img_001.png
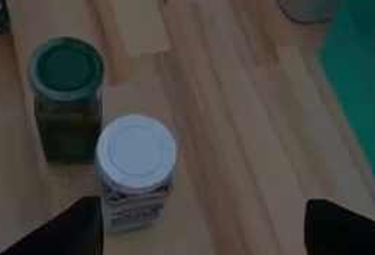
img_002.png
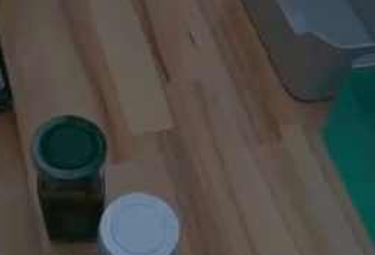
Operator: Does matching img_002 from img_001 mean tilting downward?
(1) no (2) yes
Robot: (1) no
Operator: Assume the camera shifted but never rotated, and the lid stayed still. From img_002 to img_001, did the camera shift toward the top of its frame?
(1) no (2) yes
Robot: (1) no
